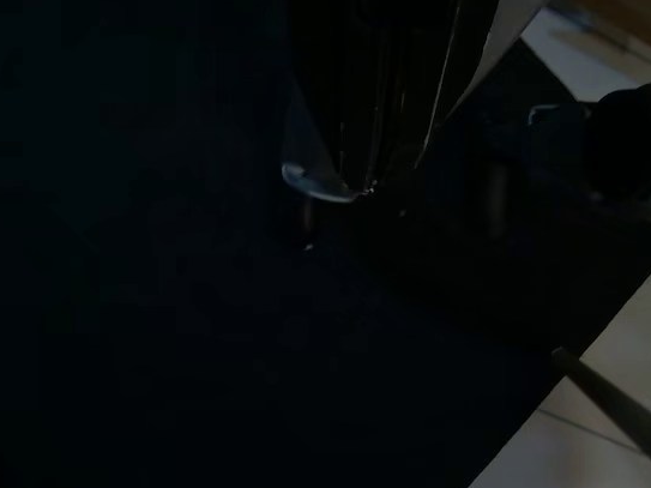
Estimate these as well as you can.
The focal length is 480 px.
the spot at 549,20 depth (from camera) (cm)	75.9
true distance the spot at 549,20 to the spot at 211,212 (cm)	62.4
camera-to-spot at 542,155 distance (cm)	48.9
